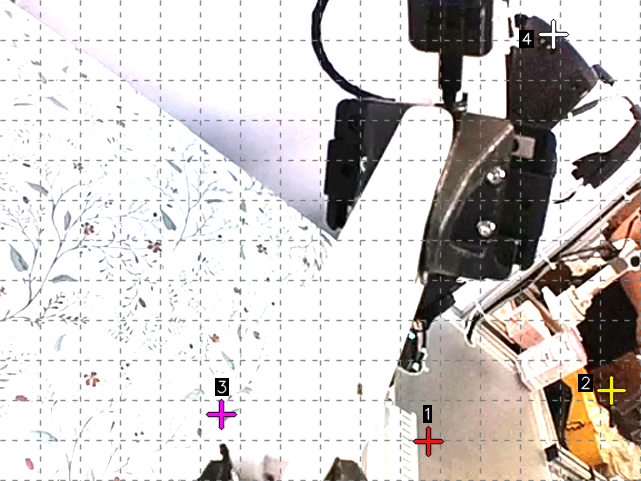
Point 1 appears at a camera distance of 23 inches.
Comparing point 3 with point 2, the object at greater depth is point 2.
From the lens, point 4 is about 9 inches away.
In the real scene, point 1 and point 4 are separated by 20 inches, point to point.
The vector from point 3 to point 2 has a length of 167 inches.
